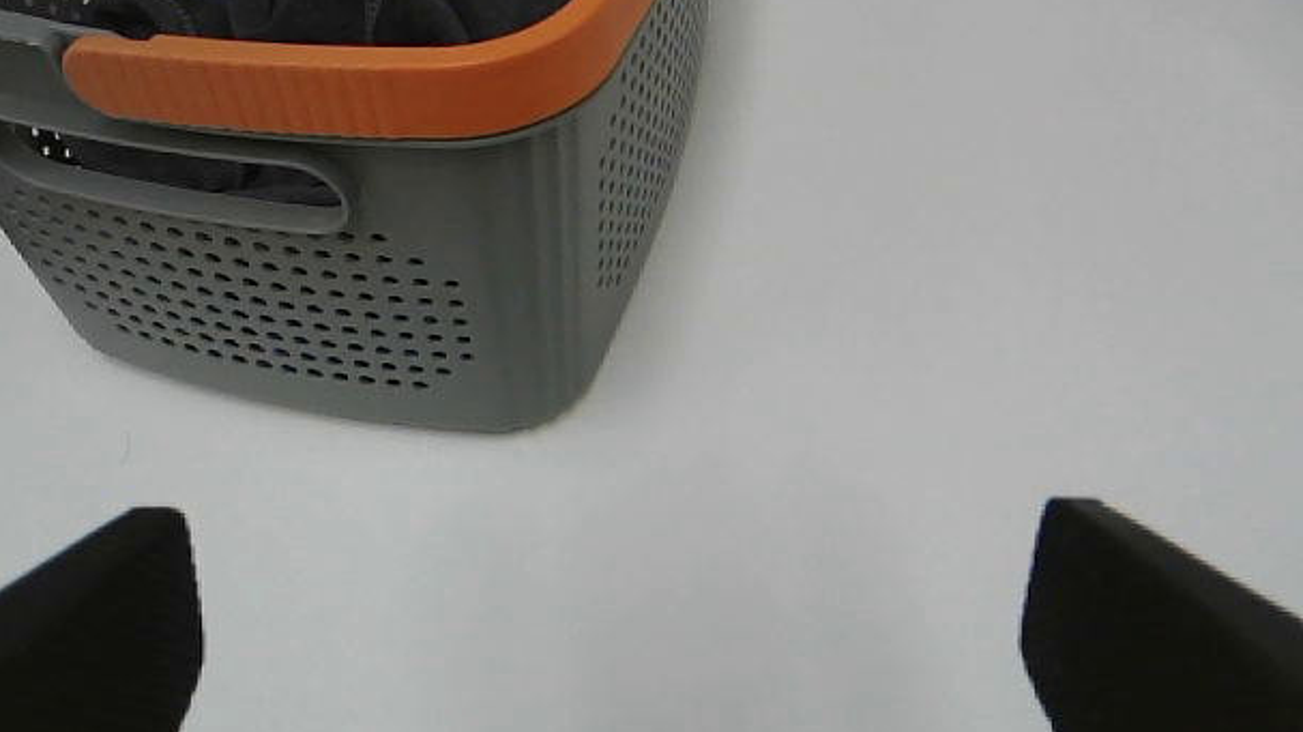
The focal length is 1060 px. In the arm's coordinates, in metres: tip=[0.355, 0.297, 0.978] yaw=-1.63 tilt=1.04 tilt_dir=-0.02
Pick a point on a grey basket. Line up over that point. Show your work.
Grey basket: pixel (456, 299)
Spot straight below the gripper: below the picture
Offset right in the picture ≈ -0.057 m
Offset up in the picture ≈ 0.170 m
Picture right, in the arm's axes = (cos(yaw), sin(yaw)) = (cos(-1.63), sin(-1.63)) = (-0.059, -0.998)
Picture up, in the arm's axes = (-sin(yaw), cos(yaw)) = (0.998, -0.059)
Move = offset right · picture right + offset up · picture up = -0.057 · (-0.059, -0.998) + 0.170 · (0.998, -0.059) = (0.173, 0.047) m
Goal = tip + move = (0.355, 0.297) + (0.173, 0.047) = (0.528, 0.344) m
Distance to move = √(0.173² + 0.047²) = 0.179 m
Already lined up (within 0.02 m)? 0.179 ≥ 0.02, so no
